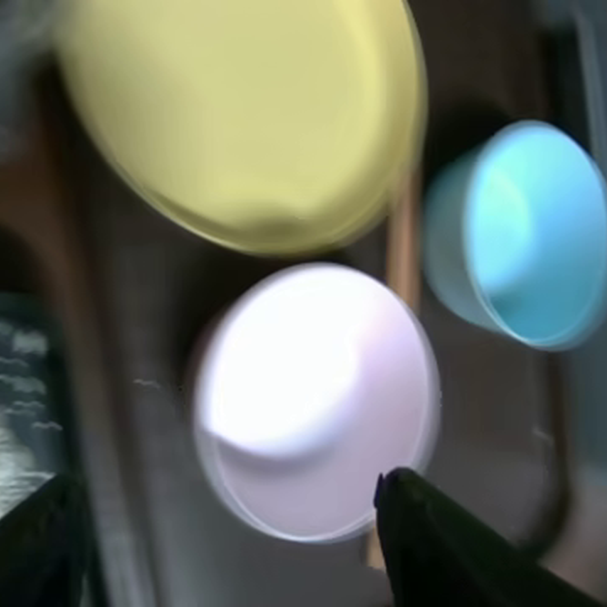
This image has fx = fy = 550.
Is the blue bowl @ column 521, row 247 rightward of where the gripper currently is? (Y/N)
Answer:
Y
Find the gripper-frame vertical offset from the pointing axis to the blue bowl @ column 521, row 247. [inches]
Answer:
down: 1.9 inches
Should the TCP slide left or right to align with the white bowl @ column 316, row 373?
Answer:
right
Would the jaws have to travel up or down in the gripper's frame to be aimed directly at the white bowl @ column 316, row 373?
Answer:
down
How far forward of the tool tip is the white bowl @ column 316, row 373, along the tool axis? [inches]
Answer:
~6.7 inches
